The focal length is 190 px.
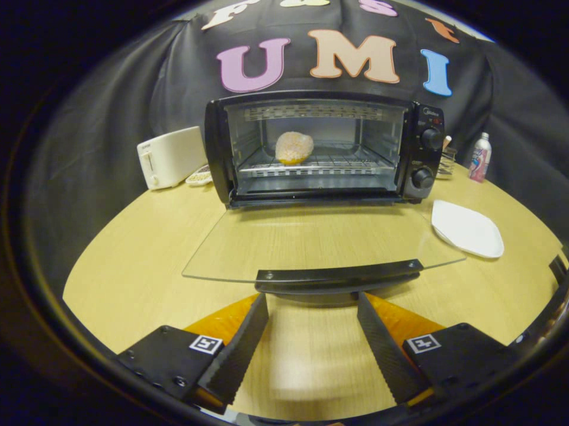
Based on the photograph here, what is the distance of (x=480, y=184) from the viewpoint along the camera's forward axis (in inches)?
14.56

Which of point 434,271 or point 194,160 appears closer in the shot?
point 434,271

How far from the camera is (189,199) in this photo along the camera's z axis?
42.2 cm

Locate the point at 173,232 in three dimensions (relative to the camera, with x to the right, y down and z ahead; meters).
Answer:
(-0.203, 0.036, 0.309)

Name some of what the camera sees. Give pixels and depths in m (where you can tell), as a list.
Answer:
- empty plate [466,228]: 0.211 m
- oven [319,148]
- counter [130,260]
- food [294,147]: 0.274 m

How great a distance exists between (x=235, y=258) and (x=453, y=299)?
265 millimetres

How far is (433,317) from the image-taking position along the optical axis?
11.7 cm

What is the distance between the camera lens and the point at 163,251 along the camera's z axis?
0.264m

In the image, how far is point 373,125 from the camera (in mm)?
341

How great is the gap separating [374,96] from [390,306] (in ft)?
0.894

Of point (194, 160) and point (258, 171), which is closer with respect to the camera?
point (258, 171)

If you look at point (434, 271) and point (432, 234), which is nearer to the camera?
point (434, 271)

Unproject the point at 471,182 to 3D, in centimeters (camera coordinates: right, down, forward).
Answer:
(56.9, -12.2, 38.6)

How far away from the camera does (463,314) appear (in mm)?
104

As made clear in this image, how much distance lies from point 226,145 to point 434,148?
29.6cm

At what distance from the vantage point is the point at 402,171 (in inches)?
9.88

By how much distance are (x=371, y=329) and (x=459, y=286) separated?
145 mm

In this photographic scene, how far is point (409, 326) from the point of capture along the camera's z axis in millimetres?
73
